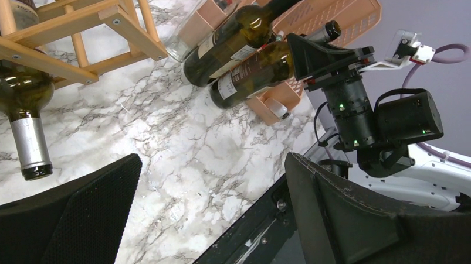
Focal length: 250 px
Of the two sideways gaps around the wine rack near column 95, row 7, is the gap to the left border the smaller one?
yes
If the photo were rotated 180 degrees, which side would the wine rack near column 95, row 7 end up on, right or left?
right
